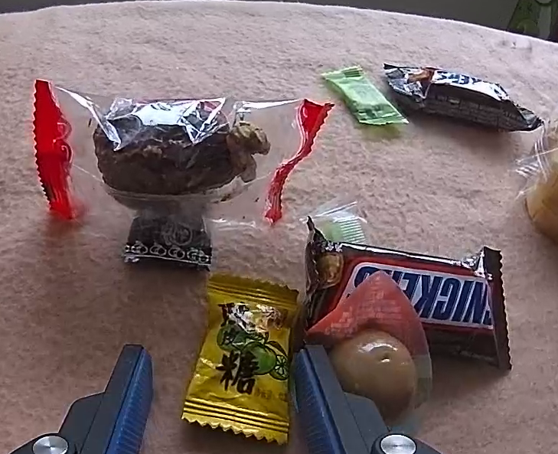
How much more remote from the camera is the spot at (130, 33) than the spot at (175, 262)? From the viewpoint, the spot at (130, 33) is farther than the spot at (175, 262) by approximately 3.3 inches.
Along the viewing direction, how far away is the spot at (327, 388)? Along the camera's viewing axis, the spot at (327, 388) is 3.9 inches out.
Which of the spot at (166, 364) and the spot at (156, 51) is at the greater distance from the camera? Comparing how far the spot at (166, 364) and the spot at (156, 51) are from the camera, the farther is the spot at (156, 51).
Camera distance of the spot at (375, 400)? The image puts the spot at (375, 400) at a depth of 4.5 inches.
